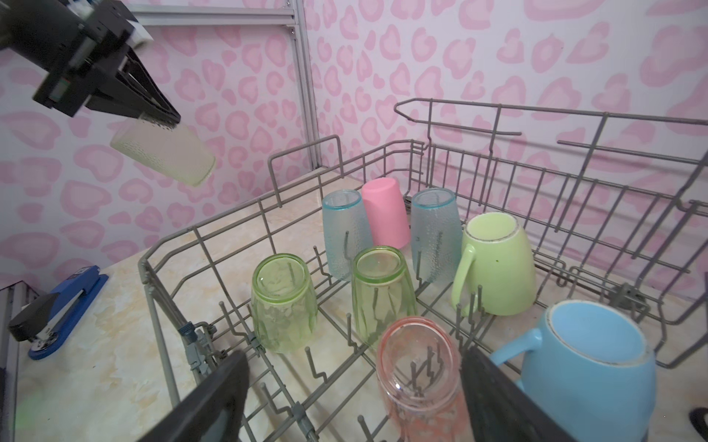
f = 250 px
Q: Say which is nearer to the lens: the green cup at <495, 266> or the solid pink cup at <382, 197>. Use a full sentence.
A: For the green cup at <495, 266> versus the solid pink cup at <382, 197>, closer to the camera is the green cup.
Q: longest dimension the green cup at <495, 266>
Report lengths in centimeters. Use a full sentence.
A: Based on the photo, the length of the green cup at <495, 266> is estimated at 11.7 centimeters.
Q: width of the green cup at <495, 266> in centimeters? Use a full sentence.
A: To fit around the green cup at <495, 266>, the fingers should spread 8.2 centimeters.
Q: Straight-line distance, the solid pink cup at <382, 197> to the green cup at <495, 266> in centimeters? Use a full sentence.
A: The real-world distance between the solid pink cup at <382, 197> and the green cup at <495, 266> is approximately 17.9 centimeters.
